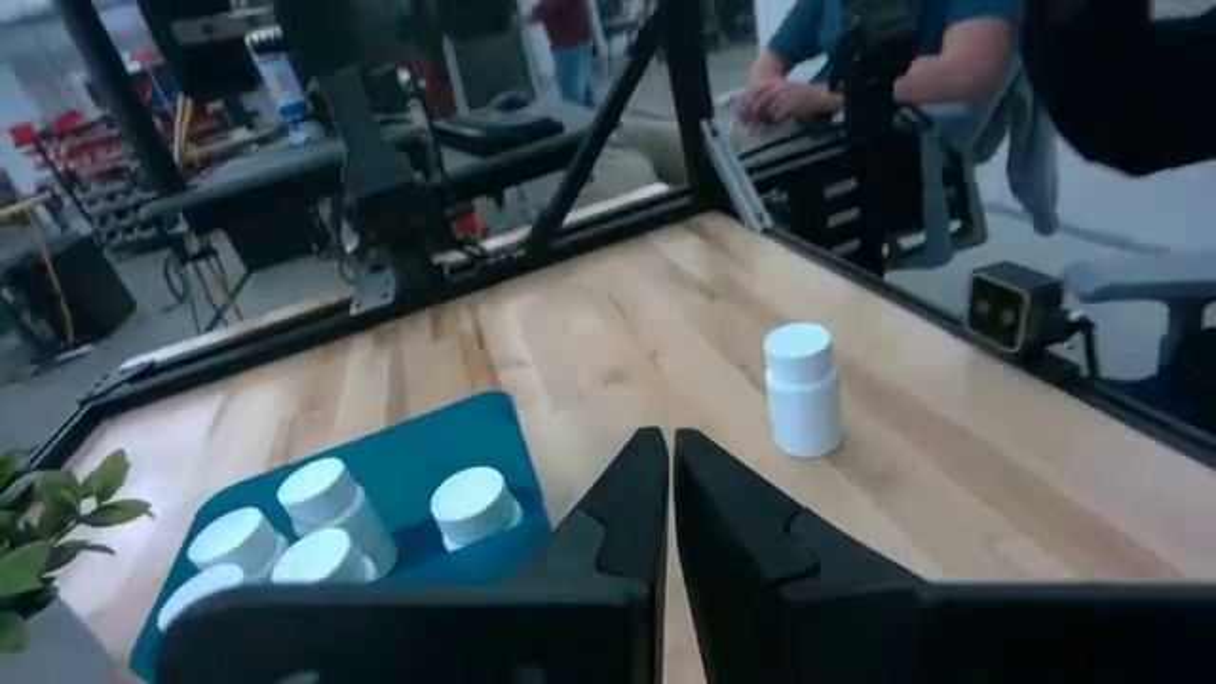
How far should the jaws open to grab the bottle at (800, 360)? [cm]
Approximately 4.1 centimetres.
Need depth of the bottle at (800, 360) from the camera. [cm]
Approximately 35.9 centimetres.
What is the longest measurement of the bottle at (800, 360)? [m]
Approximately 0.087 metres.
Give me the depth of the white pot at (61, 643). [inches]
Approximately 11.9 inches.
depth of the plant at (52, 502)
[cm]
Approximately 32.5 centimetres.
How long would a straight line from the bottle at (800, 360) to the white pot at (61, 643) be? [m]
Approximately 0.412 metres.
